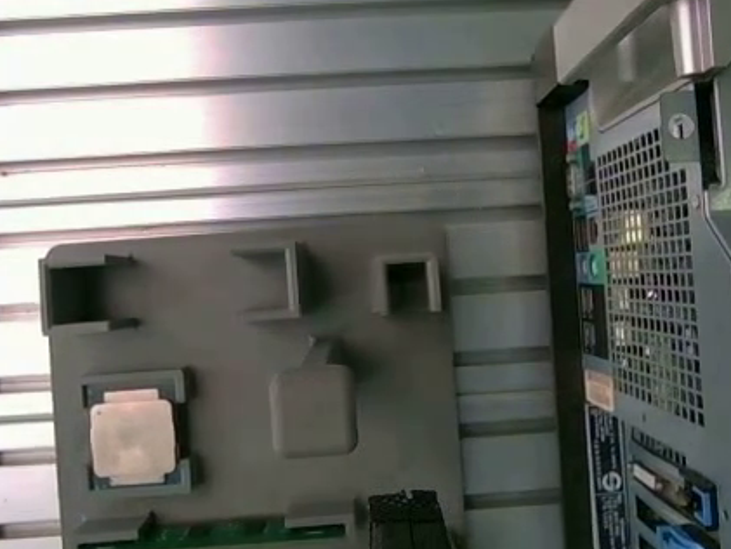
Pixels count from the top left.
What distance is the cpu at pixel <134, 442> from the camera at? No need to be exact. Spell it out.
three hundred fifty-nine millimetres
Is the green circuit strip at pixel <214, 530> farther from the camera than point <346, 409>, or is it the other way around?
the green circuit strip at pixel <214, 530>
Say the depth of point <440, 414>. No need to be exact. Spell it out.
three hundred seventy-nine millimetres
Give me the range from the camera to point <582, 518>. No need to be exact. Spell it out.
three hundred sixty-nine millimetres
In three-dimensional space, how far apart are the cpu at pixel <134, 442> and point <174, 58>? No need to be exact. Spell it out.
two hundred ten millimetres
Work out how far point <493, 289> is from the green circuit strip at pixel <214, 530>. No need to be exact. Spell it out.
one hundred ninety-eight millimetres
